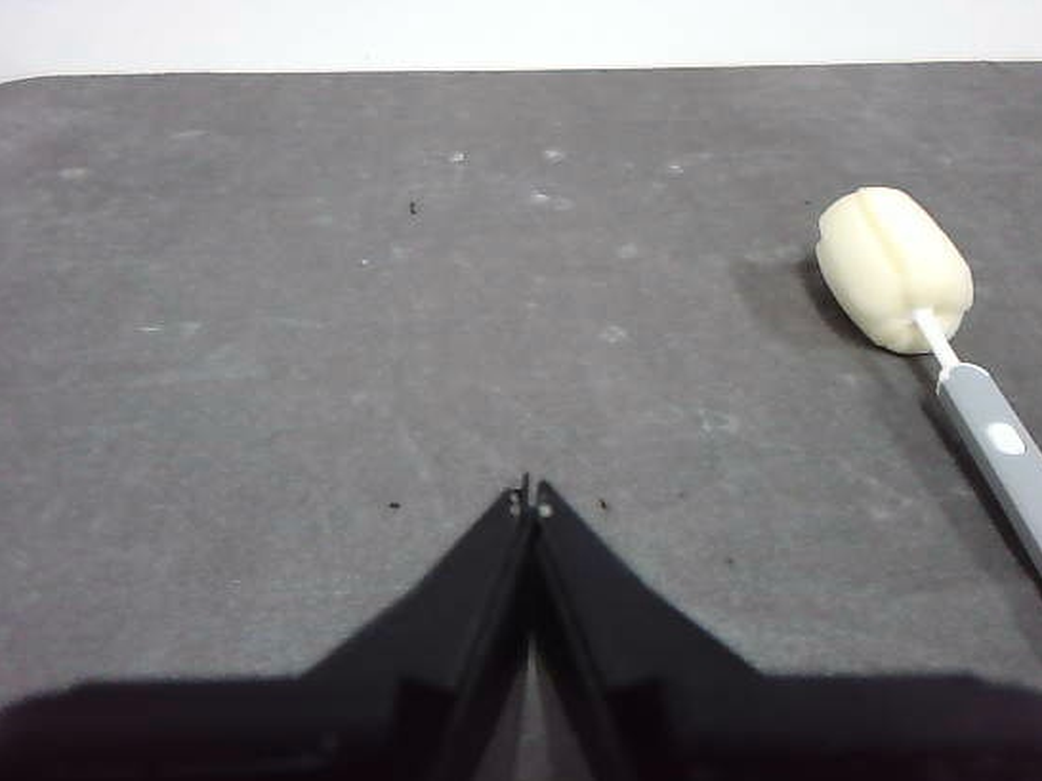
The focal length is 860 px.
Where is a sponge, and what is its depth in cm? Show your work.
Pixel: (890, 266)
Edges: (842, 307), (942, 231)
Size in pixels = √((942 - 842)² + (307 - 231)²) = 126 px
Actual size ≈ 5.2 cm
Distance = focal length × actual size / size in pixels = 860 × 5.2 / 126 = 35.5 cm
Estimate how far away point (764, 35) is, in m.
0.737
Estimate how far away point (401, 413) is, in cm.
33.8
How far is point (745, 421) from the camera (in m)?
0.339
